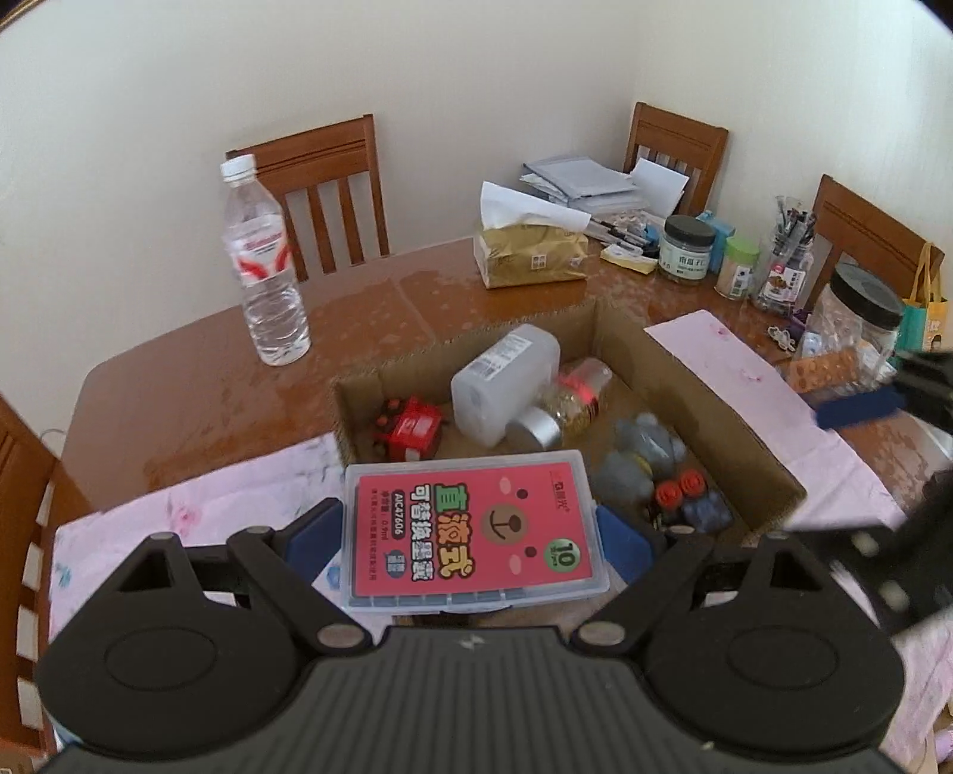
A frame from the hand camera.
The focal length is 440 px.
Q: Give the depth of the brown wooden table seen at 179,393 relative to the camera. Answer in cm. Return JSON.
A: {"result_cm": 42.1}
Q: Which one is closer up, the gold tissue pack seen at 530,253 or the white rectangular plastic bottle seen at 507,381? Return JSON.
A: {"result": "white rectangular plastic bottle"}
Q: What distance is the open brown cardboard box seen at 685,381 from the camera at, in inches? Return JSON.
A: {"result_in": 12.1}
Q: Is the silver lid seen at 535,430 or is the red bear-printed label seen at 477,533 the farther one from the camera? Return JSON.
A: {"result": "silver lid"}
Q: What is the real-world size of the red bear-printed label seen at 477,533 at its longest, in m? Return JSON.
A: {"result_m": 0.073}
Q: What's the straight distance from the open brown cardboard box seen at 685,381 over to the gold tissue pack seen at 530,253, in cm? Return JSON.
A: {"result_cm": 26.9}
